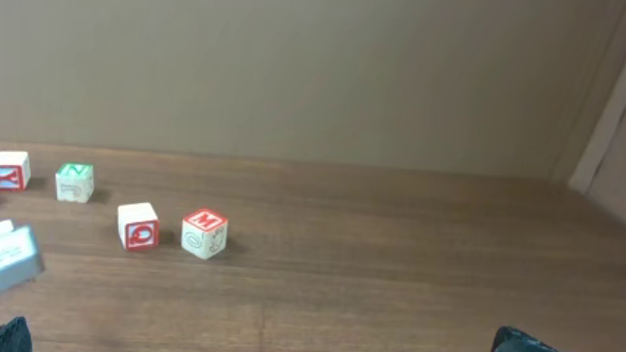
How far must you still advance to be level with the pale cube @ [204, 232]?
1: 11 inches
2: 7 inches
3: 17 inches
1
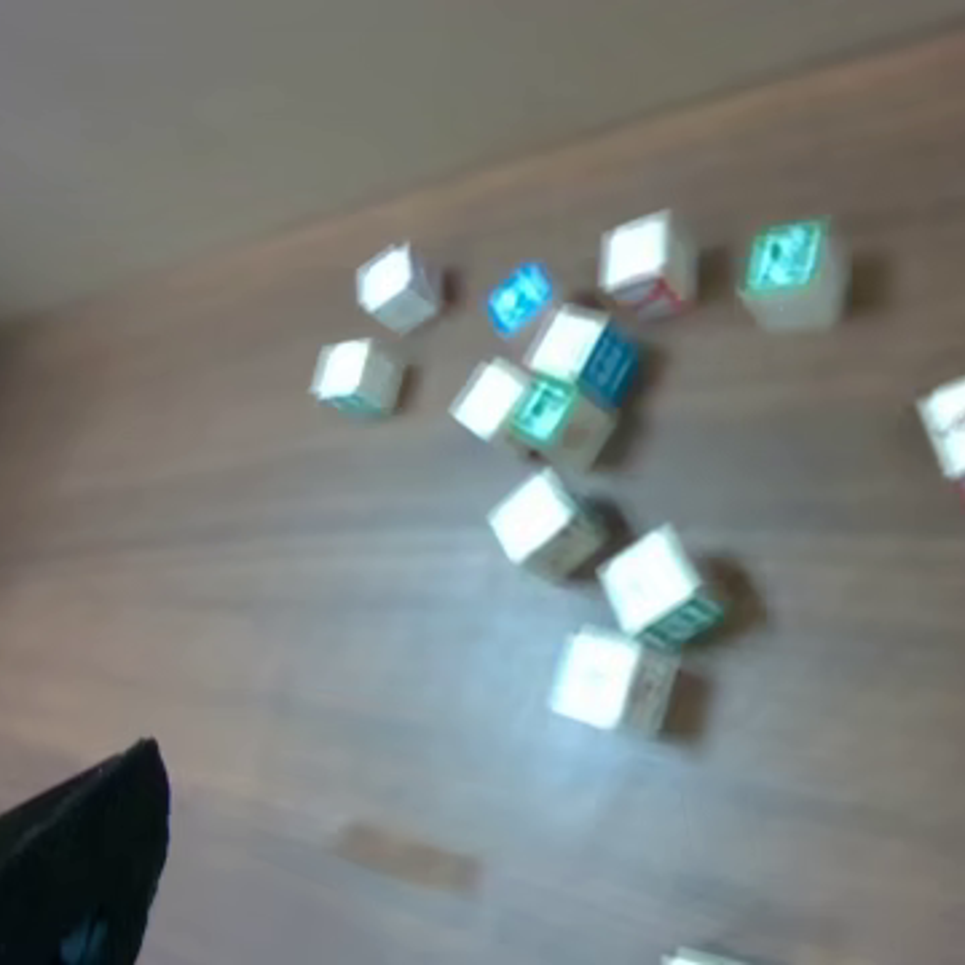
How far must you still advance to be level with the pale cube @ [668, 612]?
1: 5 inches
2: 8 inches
2
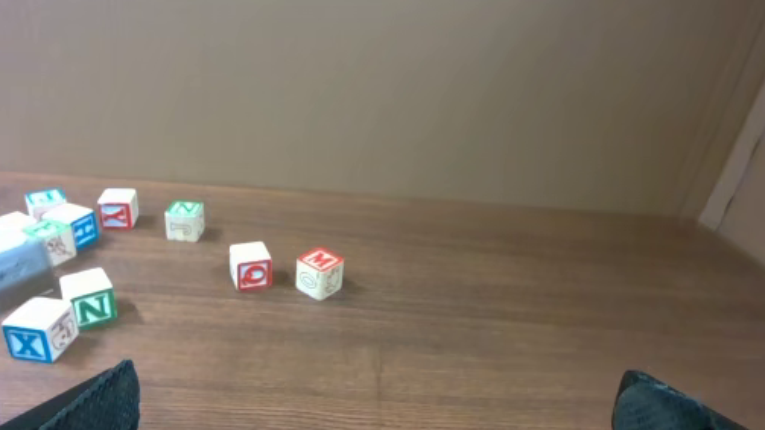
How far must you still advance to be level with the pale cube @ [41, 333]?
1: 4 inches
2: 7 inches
2
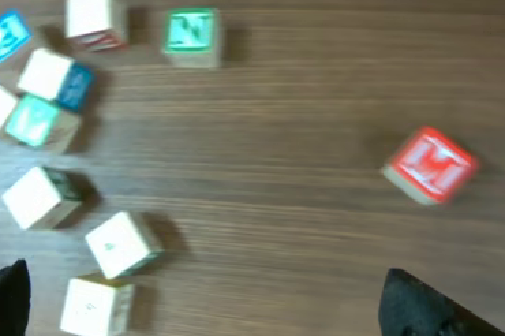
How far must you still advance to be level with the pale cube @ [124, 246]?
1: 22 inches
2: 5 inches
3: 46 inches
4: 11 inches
2
